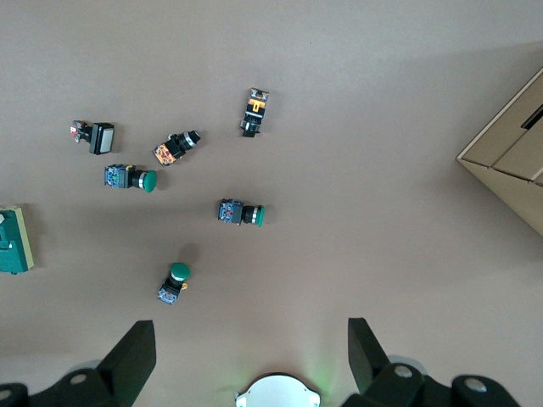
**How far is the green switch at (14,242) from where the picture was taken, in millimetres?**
Approximately 580 mm.

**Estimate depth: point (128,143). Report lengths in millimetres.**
Approximately 557 mm.

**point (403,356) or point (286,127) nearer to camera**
Point (286,127).

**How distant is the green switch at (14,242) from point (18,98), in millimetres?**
Approximately 250 mm.

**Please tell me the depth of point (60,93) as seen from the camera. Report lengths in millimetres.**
Approximately 529 mm.

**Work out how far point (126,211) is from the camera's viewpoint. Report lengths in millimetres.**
Approximately 597 mm.

